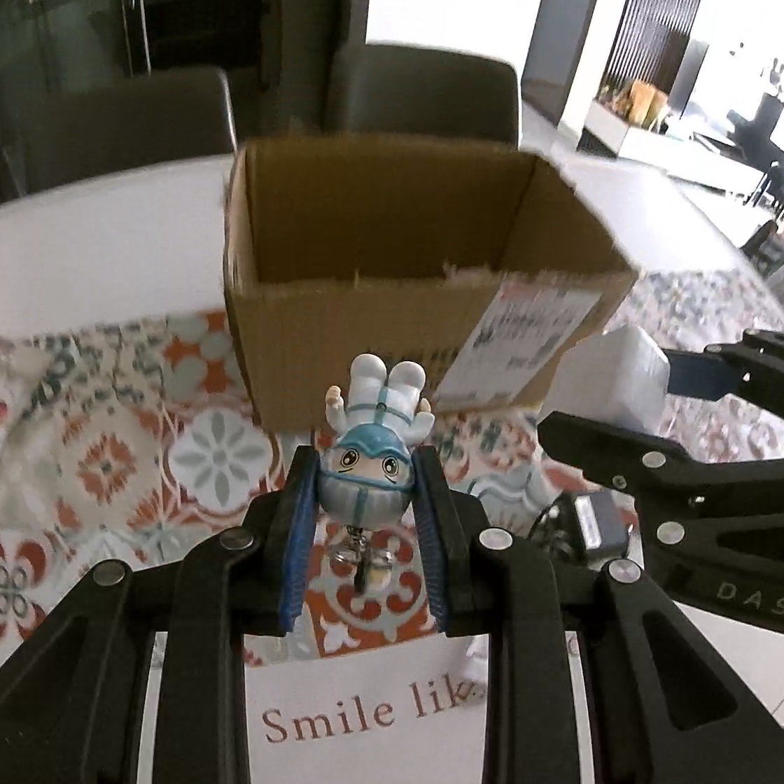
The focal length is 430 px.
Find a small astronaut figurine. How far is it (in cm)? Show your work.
Position in the image: (367, 480)
Opposite edges: (324, 451), (412, 469)
Size in the image = √((412 − 324)² + (469 − 451)²) = 90 px
Physical size ≈ 2.4 cm
Depth = focal length × physical size / size in the image = 430 × 2.4 / 90 = 11.5 cm
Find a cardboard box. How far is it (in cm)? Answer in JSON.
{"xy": [363, 243], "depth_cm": 35.5}
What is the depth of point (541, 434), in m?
0.138
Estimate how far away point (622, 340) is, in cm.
13.4
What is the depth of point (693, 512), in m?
0.080
